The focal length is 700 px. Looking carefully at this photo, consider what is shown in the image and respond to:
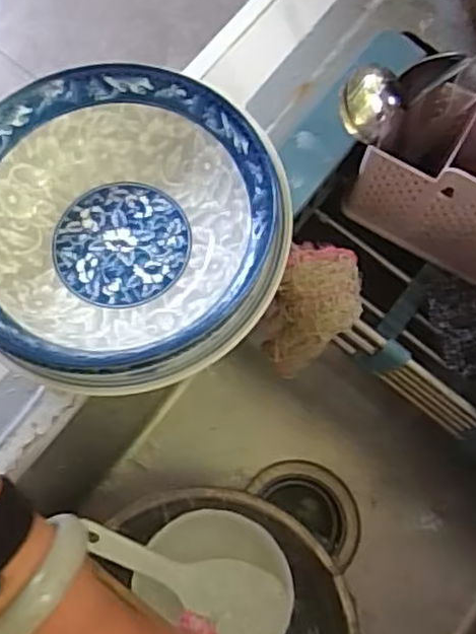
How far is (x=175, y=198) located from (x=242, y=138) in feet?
0.21

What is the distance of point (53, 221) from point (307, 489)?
383mm

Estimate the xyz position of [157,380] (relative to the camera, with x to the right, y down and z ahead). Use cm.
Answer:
(-4.3, 3.4, 37.3)

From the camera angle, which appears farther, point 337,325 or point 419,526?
point 419,526

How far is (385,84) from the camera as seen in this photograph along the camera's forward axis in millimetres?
444

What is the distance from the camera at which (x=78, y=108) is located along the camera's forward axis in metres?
0.42

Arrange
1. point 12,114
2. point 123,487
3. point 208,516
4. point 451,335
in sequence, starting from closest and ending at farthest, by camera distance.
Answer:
1. point 12,114
2. point 451,335
3. point 208,516
4. point 123,487

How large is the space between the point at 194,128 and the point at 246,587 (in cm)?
35.6

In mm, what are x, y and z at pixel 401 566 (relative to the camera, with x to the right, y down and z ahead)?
(145, 221, 632)

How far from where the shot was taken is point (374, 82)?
44.5cm

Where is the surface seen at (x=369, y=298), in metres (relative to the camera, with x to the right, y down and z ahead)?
(0.101, -0.014, 0.538)

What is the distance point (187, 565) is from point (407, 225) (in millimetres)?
312

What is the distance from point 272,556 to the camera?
56.2cm

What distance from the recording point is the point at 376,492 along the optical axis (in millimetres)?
649

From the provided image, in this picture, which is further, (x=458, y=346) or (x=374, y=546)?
(x=374, y=546)

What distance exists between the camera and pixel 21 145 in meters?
0.41

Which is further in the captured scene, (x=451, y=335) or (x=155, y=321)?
(x=451, y=335)

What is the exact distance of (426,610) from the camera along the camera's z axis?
620mm

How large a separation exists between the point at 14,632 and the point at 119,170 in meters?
0.26

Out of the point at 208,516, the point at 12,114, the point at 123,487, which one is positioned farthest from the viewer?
the point at 123,487

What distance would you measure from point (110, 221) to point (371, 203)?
20.0 cm

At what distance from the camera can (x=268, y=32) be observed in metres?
0.51

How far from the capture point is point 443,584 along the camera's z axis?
2.052ft
